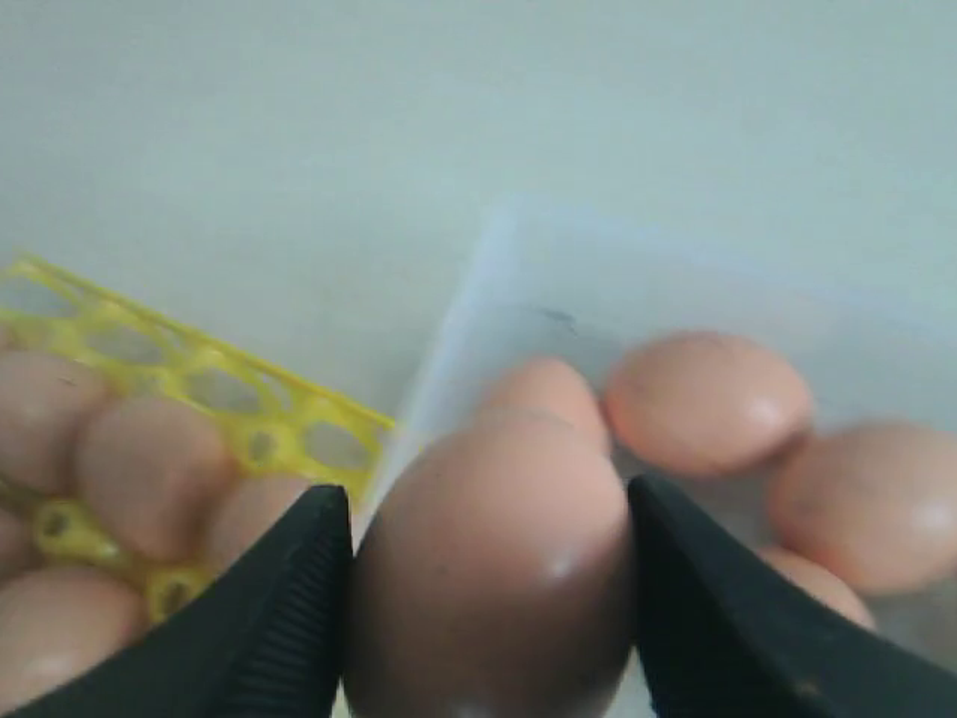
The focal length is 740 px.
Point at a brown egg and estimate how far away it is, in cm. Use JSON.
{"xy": [494, 606], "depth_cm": 9.0}
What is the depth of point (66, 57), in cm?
36.8
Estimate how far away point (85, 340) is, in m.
0.270
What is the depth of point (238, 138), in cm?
33.0
